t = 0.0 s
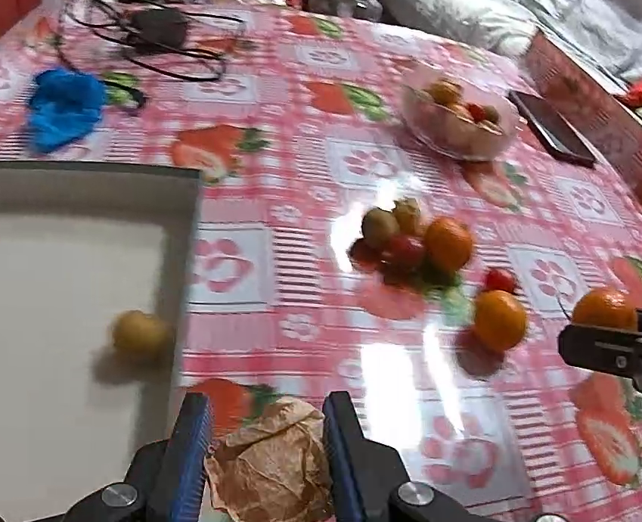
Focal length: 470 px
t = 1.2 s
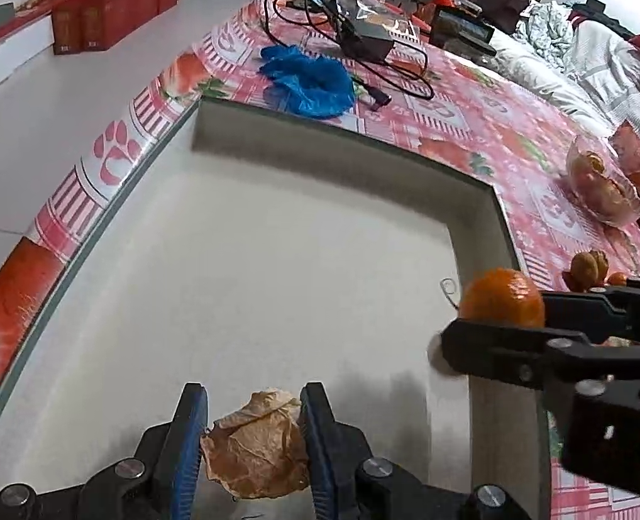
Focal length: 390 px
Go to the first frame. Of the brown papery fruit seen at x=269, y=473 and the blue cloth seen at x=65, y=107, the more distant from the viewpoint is the blue cloth.
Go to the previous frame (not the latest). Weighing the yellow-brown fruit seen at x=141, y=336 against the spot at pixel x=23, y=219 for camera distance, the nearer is the yellow-brown fruit seen at x=141, y=336.
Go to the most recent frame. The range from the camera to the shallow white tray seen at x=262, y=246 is 0.202 m.
